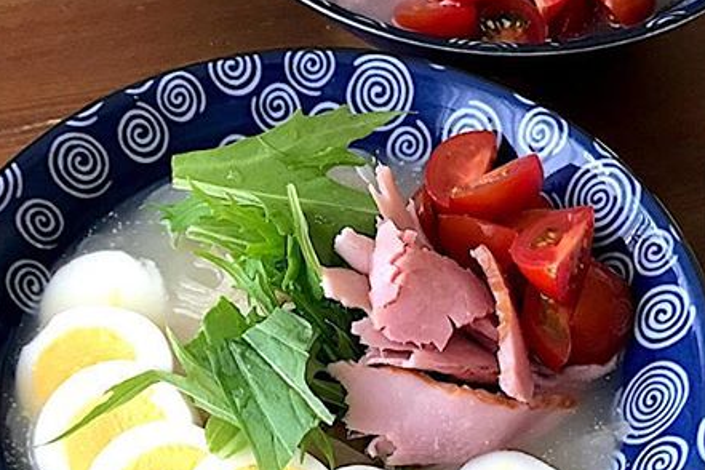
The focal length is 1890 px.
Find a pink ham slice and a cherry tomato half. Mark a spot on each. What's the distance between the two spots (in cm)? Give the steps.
Pink ham slice: pixel (435, 416), depth ≈ 49.5 cm
Cherry tomato half: pixel (600, 317), depth ≈ 50.8 cm
Offset across the image ≈ 5.2 cm
Depth offset = 50.8 - 49.5 = 1.3 cm
Straight-line distance = √(offset across the image² + depth offset²) = √(5.2² + 1.3²) = 5.4 cm
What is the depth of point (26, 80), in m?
0.600
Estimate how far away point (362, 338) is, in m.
0.498
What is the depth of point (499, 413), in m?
0.496
